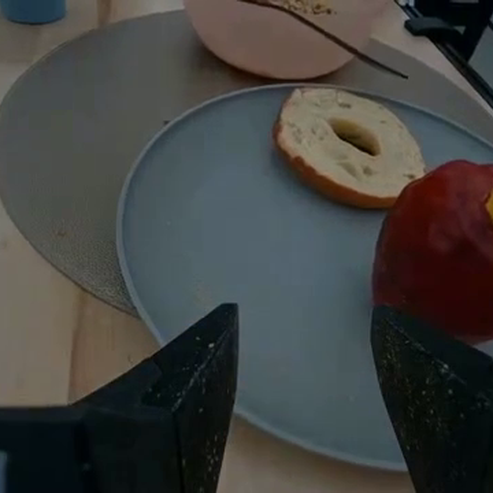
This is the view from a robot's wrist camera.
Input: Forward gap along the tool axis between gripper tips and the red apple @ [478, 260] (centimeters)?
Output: approximately 5.0 centimeters
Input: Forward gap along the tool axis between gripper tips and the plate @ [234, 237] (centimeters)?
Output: approximately 13.5 centimeters
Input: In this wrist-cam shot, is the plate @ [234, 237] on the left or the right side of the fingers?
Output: left
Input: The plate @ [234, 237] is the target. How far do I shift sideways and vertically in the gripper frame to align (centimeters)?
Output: 3.1 centimeters to the left, 2.1 centimeters down
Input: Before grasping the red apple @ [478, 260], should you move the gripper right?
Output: yes
